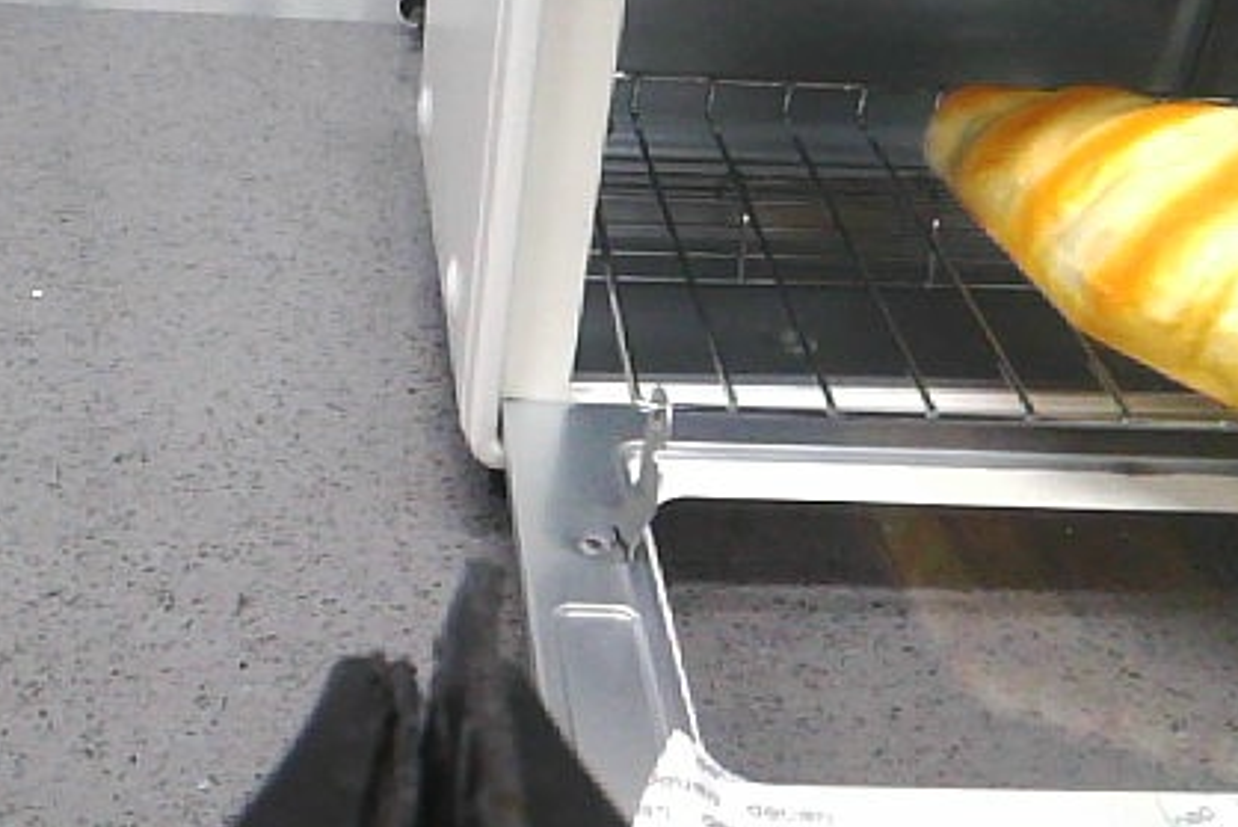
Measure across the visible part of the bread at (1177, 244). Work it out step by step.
Actual size ≈ 6.3 cm
Edge pixels: (1135, 353), (1231, 107)
Apparent size = √((1231 − 1135)² + (353 − 107)²) = 264 px
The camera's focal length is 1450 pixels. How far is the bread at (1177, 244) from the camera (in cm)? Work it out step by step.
Depth = focal length × actual size / apparent size = 1450 × 6.3 / 264 = 34.6 cm
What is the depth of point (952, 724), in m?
0.347
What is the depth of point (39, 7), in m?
0.702
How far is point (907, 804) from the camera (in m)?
0.282
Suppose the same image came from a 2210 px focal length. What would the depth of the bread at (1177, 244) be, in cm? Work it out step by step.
Depth = focal length × actual size / apparent size = 2210 × 6.3 / 264 = 52.7 cm
